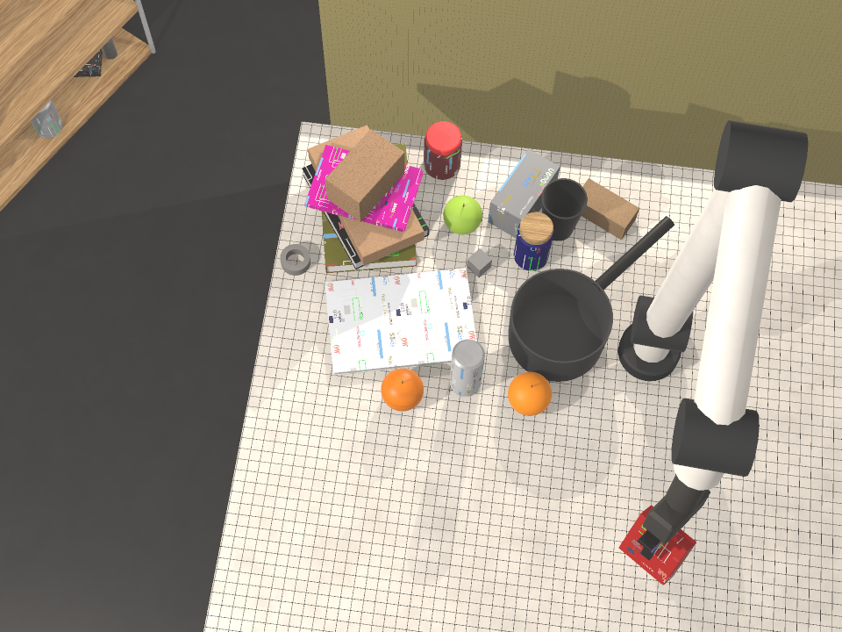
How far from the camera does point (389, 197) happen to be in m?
2.268

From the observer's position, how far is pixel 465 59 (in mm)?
2647

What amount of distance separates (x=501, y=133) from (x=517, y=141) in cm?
4.4

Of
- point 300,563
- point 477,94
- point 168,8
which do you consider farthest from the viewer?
point 168,8

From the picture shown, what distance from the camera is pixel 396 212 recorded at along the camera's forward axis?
7.404 feet

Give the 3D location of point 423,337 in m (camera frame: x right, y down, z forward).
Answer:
(0.004, 0.037, 2.258)

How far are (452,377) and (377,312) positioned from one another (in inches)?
7.42

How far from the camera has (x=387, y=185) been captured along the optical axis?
7.382 feet

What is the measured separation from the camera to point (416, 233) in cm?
225.2

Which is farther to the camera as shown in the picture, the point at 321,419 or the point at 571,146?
the point at 571,146

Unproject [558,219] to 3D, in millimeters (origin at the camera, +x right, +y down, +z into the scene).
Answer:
(233, -165, 2247)

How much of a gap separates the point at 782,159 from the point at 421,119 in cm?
150.9

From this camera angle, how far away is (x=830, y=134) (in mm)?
2725

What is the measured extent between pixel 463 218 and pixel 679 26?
572mm

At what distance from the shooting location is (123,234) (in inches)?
122.66

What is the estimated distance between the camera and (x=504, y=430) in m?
2.207

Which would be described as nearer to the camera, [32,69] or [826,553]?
[826,553]
